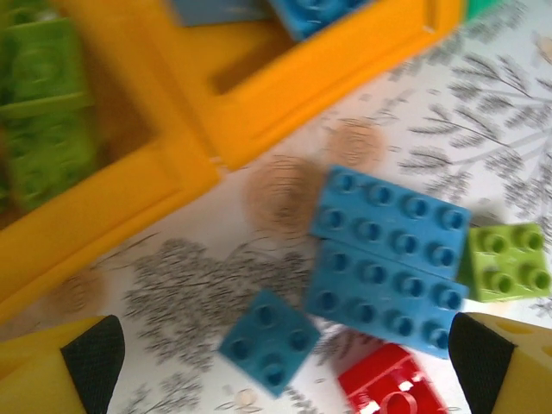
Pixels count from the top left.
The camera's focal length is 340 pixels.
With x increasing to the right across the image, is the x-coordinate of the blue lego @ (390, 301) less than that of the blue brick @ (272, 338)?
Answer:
no
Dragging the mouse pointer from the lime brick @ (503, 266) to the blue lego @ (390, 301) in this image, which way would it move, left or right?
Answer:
left
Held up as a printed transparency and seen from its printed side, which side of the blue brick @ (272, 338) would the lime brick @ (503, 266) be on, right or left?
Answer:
right
